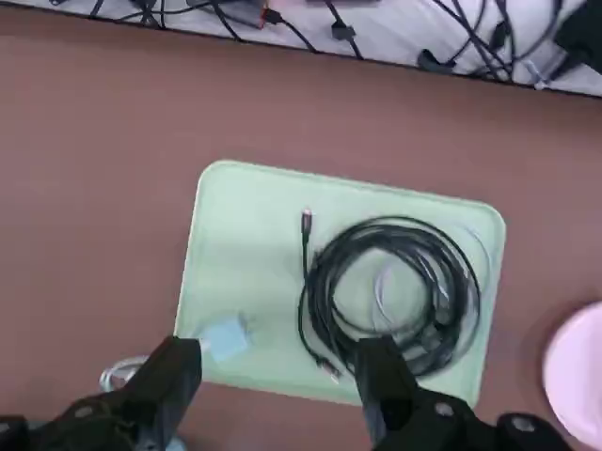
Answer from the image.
Locate the small pale blue plug and estimate the distance from the camera (inches).
x=224, y=336, 17.4 inches
Tell me the distance between the camera and point x=83, y=345.
17.4 inches
what depth is point x=69, y=125 at
17.3 inches
Any pale green tray in view? Return a boolean.
true
